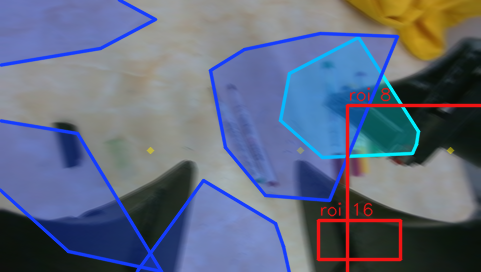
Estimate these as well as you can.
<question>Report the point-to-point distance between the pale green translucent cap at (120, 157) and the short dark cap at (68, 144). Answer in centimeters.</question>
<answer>Straight line: 4.5 cm.</answer>
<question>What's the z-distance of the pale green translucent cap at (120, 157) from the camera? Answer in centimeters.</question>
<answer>Maybe 24.0 cm.</answer>
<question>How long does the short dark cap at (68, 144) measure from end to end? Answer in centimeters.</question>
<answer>About 4.0 cm.</answer>
